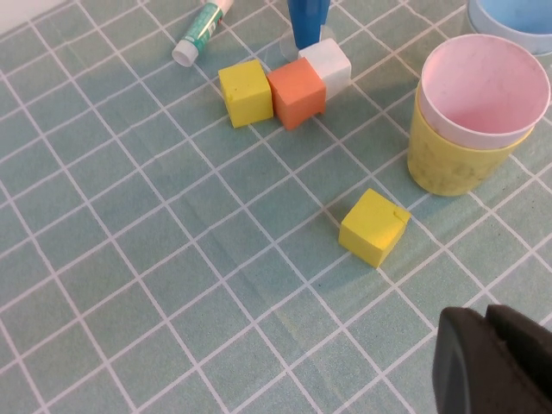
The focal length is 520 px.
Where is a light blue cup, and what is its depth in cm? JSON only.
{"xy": [522, 21], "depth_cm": 41.6}
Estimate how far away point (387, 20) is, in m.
0.490
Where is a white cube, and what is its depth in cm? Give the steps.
Pixel: (326, 58)
Opposite edges: (314, 44), (344, 88)
Size in the image = sqrt((344 - 314)^2 + (88 - 44)^2) = 53 px
True size ≈ 4.5 cm
Depth = focal length * true size / size in the image = 520 * 4.5 / 53 = 44.2 cm
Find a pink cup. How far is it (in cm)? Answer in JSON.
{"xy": [486, 88], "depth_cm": 36.6}
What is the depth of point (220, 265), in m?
0.390
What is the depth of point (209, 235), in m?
0.402
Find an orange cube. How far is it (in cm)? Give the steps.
Pixel: (297, 88)
Opposite edges: (283, 66), (309, 117)
Size in the image = sqrt((309 - 283)^2 + (117 - 66)^2) = 57 px
True size ≈ 4.5 cm
Depth = focal length * true size / size in the image = 520 * 4.5 / 57 = 41.1 cm
